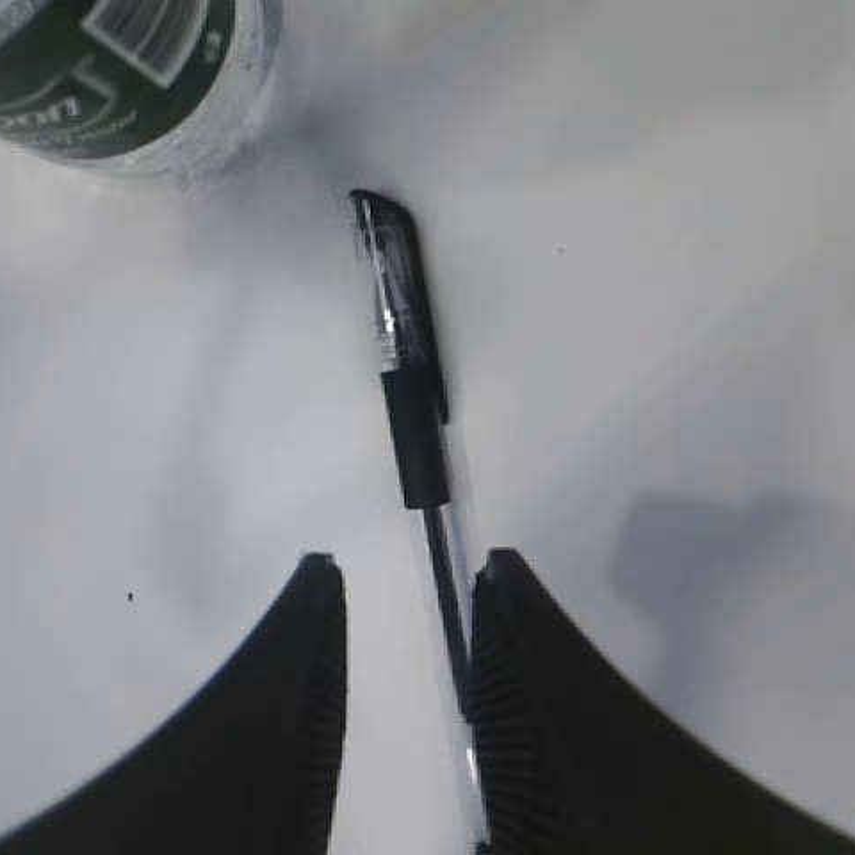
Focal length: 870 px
Prompt: In which vertical direction, as seen in the image, should the gripper move to get farther from the bottle located at (72, 72)?
Response: down

Prompt: Which way along the image's horizontal axis does the bottle located at (72, 72) need to go to meet the pen located at (407, 383)? Reply with left or right.
Response: right

Prompt: To reach the bottle located at (72, 72) in this image, which way should the pen located at (407, 383) go vertically?
Response: up

